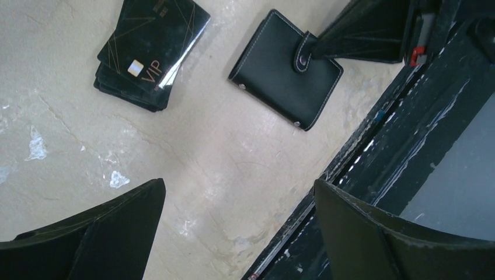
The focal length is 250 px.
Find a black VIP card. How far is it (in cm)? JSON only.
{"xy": [160, 26], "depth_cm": 20.5}
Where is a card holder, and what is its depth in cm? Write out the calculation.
Pixel: (291, 81)
Edge pixels: (267, 104), (313, 35)
Size in the image = sqrt((313 - 267)**2 + (104 - 35)**2) = 83 px
Actual size ~ 8.1 cm
Distance from the camera = focal length * actual size / size in the image = 250 * 8.1 / 83 = 24.4 cm
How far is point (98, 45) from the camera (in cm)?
21.6
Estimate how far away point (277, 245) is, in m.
0.30
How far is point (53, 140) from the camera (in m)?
0.22
